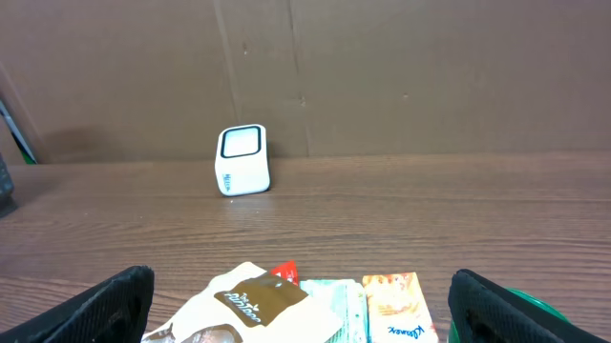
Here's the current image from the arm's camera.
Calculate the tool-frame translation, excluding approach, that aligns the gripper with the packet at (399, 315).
Shift 0.080m to the right and 0.147m down.
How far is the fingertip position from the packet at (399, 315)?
0.202m away.
